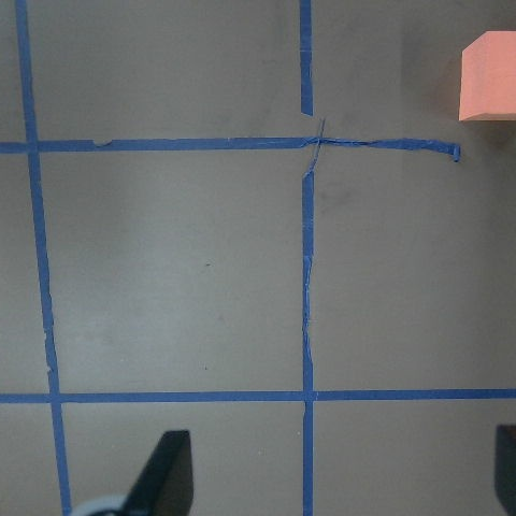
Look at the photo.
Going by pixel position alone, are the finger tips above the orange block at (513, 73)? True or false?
False
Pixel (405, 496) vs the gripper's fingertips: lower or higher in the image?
Lower
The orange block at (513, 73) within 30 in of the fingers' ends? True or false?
True
